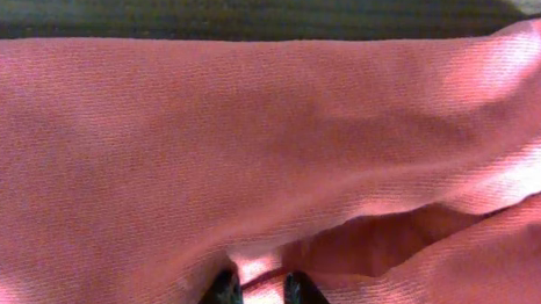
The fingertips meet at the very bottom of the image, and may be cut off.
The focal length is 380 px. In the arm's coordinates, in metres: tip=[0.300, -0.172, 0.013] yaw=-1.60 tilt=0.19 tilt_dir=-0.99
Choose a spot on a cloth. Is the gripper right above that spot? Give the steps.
Cloth: at (115, 164)
Spot straight below the gripper: (257, 279)
Offset right in the picture ≈ -0.034 m
Offset up in the picture ≈ 0.032 m
Picture right, in the arm's axes = (cos(yaw), sin(yaw)) = (cos(-1.60), sin(-1.60)) = (-0.029, -1.000)
Picture up, in the arm's axes = (-sin(yaw), cos(yaw)) = (1.000, -0.029)
Move = offset right × picture right + offset up × picture up = -0.034 × (-0.029, -1.000) + 0.032 × (1.000, -0.029) = (0.033, 0.033) m
New position = tip + move = (0.300, -0.172) + (0.033, 0.033) = (0.333, -0.139) m
Distance to move = √(0.033² + 0.033²) = 0.047 m
Lined up (within 0.02 m)? 0.047 ≥ 0.02, so no
